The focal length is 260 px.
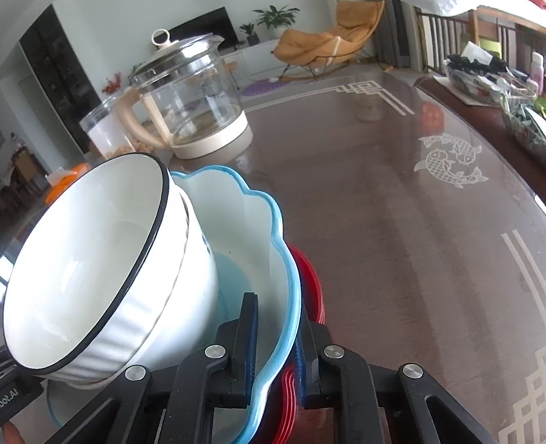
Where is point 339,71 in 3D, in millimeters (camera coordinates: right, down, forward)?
(591, -1332, 1969)

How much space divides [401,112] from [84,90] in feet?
11.670

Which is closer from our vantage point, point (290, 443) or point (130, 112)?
point (290, 443)

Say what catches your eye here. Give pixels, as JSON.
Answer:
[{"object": "glass kettle", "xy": [191, 98]}, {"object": "red scalloped plate", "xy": [308, 292]}, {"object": "blue scalloped plate", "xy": [253, 225]}]

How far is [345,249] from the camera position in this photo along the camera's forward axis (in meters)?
0.203

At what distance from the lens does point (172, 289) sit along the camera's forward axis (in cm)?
8.3

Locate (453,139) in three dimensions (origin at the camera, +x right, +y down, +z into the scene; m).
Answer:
(0.228, -0.107, 0.260)

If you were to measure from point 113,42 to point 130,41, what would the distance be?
0.739 feet

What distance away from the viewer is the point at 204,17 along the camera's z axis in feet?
6.591

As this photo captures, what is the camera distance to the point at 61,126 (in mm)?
3056

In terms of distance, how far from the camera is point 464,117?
40.1 centimetres

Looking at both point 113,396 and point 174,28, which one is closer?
point 113,396

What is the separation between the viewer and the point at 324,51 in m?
1.422

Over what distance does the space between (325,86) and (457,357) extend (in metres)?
0.505

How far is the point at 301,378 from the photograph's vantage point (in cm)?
6.8

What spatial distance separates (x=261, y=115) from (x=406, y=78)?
1.857 metres

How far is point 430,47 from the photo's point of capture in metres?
1.439

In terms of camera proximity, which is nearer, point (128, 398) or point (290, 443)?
point (128, 398)
